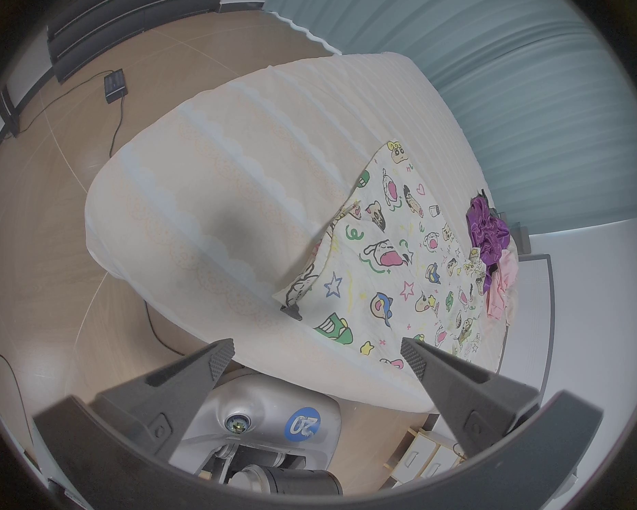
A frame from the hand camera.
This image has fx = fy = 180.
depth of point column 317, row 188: 18.7 cm.
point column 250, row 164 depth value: 15.1 cm.
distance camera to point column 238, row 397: 27.4 cm.
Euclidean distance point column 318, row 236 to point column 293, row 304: 7.4 cm.
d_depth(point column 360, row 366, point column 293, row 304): 4.7 cm.
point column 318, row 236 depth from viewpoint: 17.9 cm.
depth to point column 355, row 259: 17.6 cm.
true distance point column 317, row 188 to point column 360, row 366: 21.0 cm.
